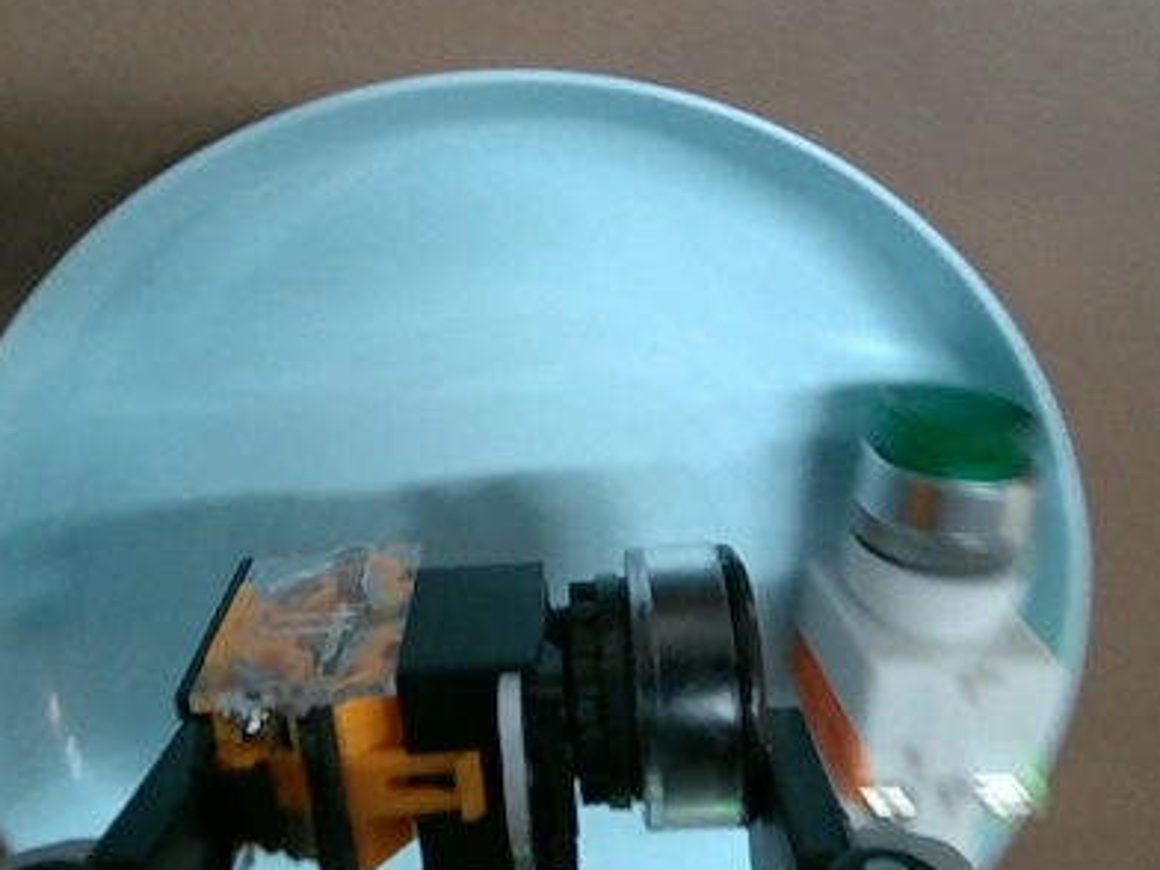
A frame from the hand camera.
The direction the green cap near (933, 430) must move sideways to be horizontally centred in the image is left.
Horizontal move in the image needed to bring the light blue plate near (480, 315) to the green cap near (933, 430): right.
